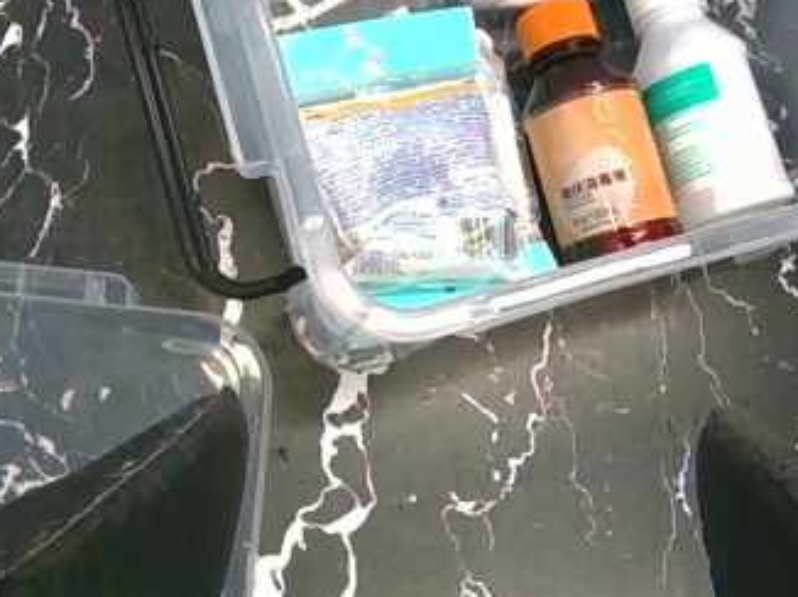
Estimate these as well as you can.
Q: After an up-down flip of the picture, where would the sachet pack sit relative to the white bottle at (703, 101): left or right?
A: Left.
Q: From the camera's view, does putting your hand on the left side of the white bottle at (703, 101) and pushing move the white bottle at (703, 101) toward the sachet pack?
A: No.
